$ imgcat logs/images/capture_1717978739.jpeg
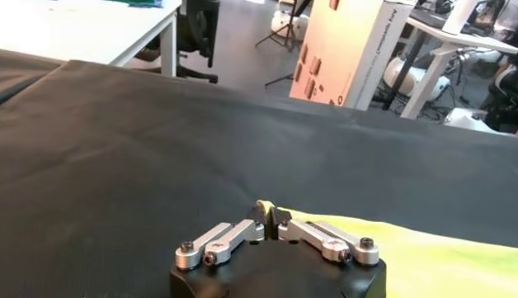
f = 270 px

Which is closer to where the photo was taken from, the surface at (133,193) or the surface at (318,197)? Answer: The surface at (133,193).
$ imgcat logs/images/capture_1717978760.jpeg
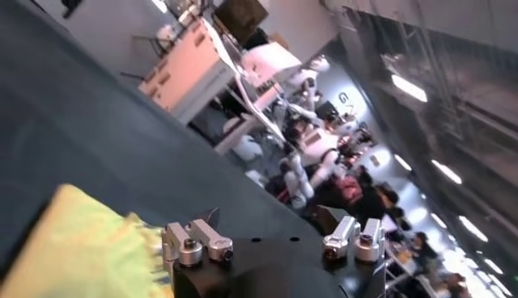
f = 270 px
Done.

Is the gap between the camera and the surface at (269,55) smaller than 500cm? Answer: Yes.
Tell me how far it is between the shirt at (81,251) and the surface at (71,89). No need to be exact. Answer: 28cm.
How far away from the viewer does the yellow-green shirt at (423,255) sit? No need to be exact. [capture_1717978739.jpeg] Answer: 22cm.
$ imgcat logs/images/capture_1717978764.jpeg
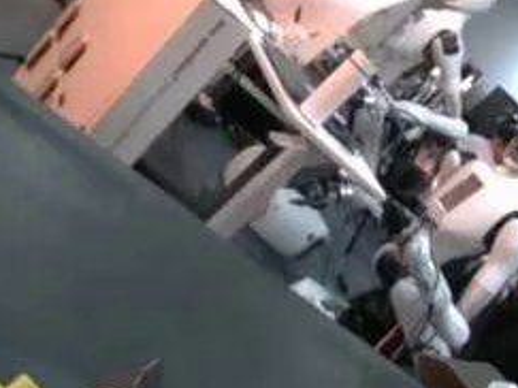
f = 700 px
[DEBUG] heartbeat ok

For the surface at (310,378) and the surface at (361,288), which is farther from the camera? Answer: The surface at (361,288).
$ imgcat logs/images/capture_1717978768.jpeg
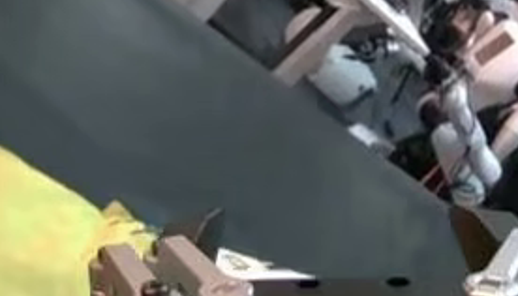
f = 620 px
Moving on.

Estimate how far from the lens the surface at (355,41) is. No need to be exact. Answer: 266cm.
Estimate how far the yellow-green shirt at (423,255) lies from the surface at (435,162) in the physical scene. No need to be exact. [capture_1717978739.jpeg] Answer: 16cm.
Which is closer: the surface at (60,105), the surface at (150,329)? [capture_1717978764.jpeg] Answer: The surface at (150,329).
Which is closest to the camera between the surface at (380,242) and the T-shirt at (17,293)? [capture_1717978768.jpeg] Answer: The T-shirt at (17,293).
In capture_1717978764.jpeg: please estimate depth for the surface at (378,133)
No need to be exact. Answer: 307cm.
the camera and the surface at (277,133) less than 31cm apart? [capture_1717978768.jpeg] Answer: No.
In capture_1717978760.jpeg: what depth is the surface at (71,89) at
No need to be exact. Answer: 40cm.
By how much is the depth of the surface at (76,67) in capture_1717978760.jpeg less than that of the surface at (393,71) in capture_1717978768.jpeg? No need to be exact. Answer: 371cm.
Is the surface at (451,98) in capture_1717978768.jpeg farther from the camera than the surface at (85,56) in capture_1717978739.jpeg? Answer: Yes.
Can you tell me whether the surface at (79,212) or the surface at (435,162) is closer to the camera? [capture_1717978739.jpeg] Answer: The surface at (79,212).
